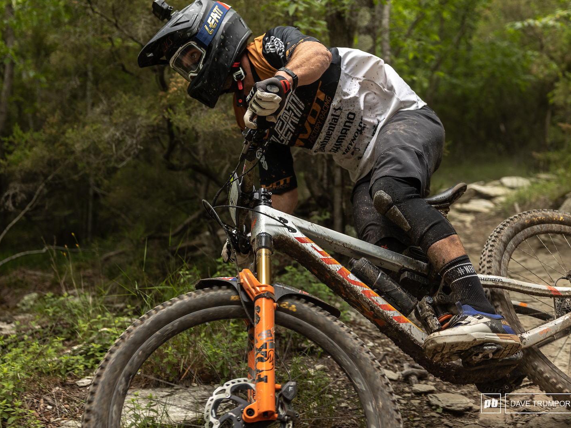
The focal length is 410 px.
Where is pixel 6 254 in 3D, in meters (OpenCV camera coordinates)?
(-4.63, 0.67, 6.85)

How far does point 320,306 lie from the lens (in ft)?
5.60

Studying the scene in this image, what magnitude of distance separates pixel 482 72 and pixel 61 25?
1363cm

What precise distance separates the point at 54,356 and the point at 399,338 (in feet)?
6.36

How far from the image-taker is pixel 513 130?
15693 millimetres

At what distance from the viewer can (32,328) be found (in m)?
3.19

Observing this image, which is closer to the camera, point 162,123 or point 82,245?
point 162,123

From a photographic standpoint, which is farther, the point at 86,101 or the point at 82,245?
the point at 82,245

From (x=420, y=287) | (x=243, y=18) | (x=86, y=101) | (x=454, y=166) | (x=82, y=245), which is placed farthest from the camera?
(x=454, y=166)

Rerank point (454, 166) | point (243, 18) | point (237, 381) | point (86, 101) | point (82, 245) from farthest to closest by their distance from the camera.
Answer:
point (454, 166)
point (82, 245)
point (86, 101)
point (243, 18)
point (237, 381)

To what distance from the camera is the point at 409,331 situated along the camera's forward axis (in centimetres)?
182

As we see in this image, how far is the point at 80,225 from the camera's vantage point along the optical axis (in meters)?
8.73

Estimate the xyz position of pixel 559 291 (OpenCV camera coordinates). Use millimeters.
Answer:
(1425, 404, 2149)

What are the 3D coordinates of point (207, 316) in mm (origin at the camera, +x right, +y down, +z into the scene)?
(-299, 393, 1588)

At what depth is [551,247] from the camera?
5087 mm

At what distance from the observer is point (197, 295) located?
62.7 inches

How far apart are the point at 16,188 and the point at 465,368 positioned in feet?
18.3

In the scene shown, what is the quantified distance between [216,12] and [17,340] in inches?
102

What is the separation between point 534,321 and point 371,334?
1.29 metres

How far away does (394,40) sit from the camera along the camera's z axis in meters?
5.56

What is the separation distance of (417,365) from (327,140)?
1.76m

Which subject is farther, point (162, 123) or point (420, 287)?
point (162, 123)

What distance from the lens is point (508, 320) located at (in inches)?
80.0
